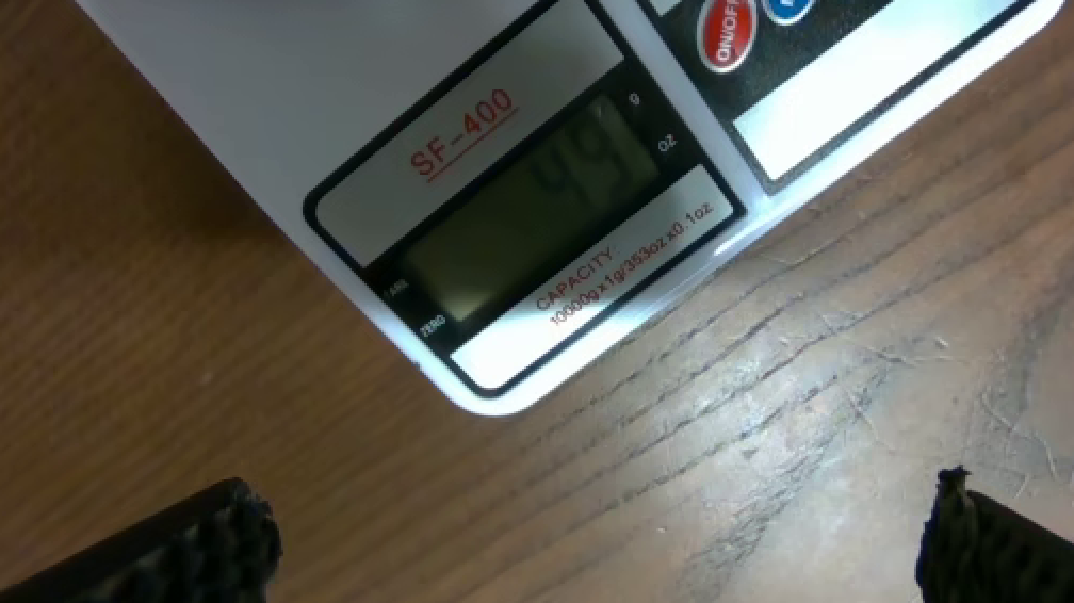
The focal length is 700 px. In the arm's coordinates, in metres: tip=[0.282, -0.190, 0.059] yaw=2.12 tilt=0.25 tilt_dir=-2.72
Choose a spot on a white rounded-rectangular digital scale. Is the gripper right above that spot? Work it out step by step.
White rounded-rectangular digital scale: pixel (525, 118)
Where the gripper would land: (589, 366)
Offset right in the image: about -0.012 m
Offset up in the image: about 0.057 m
Image right, in the arm's axes = (cos(yaw), sin(yaw)) = (cos(2.12), sin(2.12)) = (-0.522, 0.853)
Image up, in the arm's axes = (-sin(yaw), cos(yaw)) = (-0.853, -0.522)
Move = offset right * image right + offset up * image up = -0.012 * (-0.522, 0.853) + 0.057 * (-0.853, -0.522) = (-0.042, -0.040) m
Target = tip + move = (0.282, -0.190) + (-0.042, -0.040) = (0.240, -0.230) m
Length of the move = sqrt((-0.042)^2 + (-0.040)^2) = 0.058 m
Lined up (within 0.02 m)? 0.058 >= 0.02, so no
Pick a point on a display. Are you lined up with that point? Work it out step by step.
Display: pixel (552, 201)
Where the gripper would land: (589, 366)
Offset right in the image: about -0.008 m
Offset up in the image: about 0.041 m
Image right, in the arm's axes = (cos(yaw), sin(yaw)) = (cos(2.12), sin(2.12)) = (-0.522, 0.853)
Image up, in the arm's axes = (-sin(yaw), cos(yaw)) = (-0.853, -0.522)
Move = offset right * image right + offset up * image up = -0.008 * (-0.522, 0.853) + 0.041 * (-0.853, -0.522) = (-0.031, -0.028) m
Target = tip + move = (0.282, -0.190) + (-0.031, -0.028) = (0.251, -0.218) m
Length of the move = sqrt((-0.031)^2 + (-0.028)^2) = 0.042 m
Lined up (within 0.02 m)? 0.042 >= 0.02, so no
